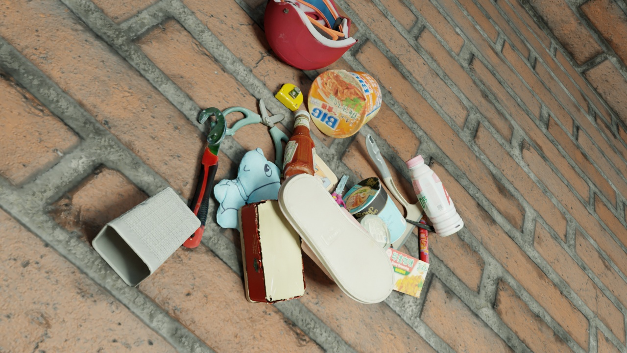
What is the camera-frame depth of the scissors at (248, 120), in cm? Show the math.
Edge pixels: (222, 111), (282, 150)
True size parallel to the image plane: about 14.4 cm
Apparent size = sqrt((282 - 222)^2 + (150 - 111)^2) = 72 px
Focal length: about 450 px
Distance = focal length * true size / apparent size = 450 * 14.4 / 72 = 90.0 cm
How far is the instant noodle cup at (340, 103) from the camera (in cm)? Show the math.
Edge pixels: (307, 103), (381, 103)
True size parallel to the image plane: about 16.8 cm
Apparent size = 381 - 307 = 74 px
Distance = focal length * true size / apparent size = 450 * 16.8 / 74 = 102.2 cm
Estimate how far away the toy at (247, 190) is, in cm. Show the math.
Edge pixels: (216, 222), (276, 165)
True size parallel to the image plane: about 15.0 cm
Apparent size = sqrt((276 - 216)^2 + (222 - 165)^2) = 83 px
Distance = focal length * true size / apparent size = 450 * 15.0 / 83 = 81.3 cm
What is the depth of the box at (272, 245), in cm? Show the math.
Edge pixels: (266, 200), (277, 301)
True size parallel to the image plane: about 17.2 cm
Apparent size = sqrt((277 - 266)^2 + (301 - 200)^2) = 102 px
Distance = focal length * true size / apparent size = 450 * 17.2 / 102 = 75.9 cm
